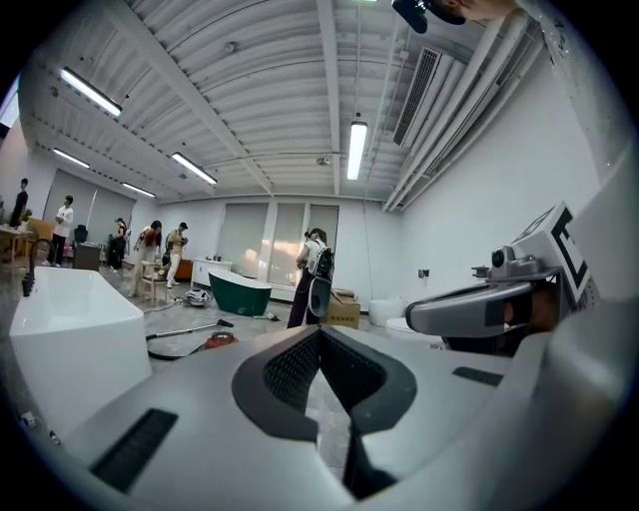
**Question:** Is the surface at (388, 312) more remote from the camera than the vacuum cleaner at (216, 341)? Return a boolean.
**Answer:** True

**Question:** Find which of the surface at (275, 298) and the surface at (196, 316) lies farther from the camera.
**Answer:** The surface at (275, 298).

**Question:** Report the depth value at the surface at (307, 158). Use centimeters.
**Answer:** 255 centimetres.

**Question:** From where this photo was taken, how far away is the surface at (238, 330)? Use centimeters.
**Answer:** 175 centimetres.

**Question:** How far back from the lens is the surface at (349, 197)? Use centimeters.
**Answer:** 343 centimetres.

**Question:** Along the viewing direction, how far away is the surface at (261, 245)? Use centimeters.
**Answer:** 385 centimetres.

